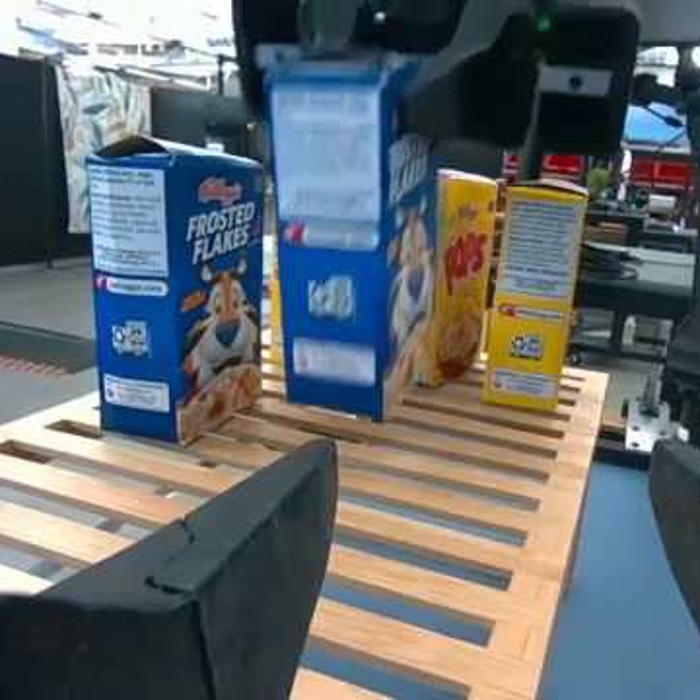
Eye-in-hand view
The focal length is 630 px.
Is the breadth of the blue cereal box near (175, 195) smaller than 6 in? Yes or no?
yes

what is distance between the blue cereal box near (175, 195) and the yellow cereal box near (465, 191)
6.6 in

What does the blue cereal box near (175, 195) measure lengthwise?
4.8 in

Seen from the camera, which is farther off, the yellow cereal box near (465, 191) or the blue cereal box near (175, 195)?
the yellow cereal box

